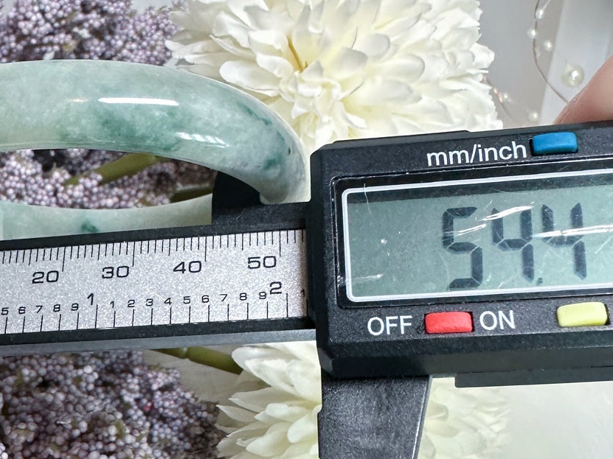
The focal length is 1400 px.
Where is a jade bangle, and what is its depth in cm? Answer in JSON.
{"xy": [71, 124], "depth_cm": 19.1}
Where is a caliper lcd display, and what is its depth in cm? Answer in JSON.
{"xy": [521, 235], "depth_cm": 20.0}
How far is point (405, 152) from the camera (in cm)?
20.9
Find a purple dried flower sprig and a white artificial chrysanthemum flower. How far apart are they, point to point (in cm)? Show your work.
Purple dried flower sprig: pixel (25, 39), depth ~ 26.1 cm
White artificial chrysanthemum flower: pixel (341, 34), depth ~ 23.8 cm
Gap in the image plane ~ 5.8 cm
Depth gap = 26.1 - 23.8 = 2.3 cm
Total distance = sqrt(gap in the image plane**2 + depth gap**2) = sqrt(5.8**2 + 2.3**2) = 6.2 cm
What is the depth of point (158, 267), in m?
0.21
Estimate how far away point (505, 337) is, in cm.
19.4
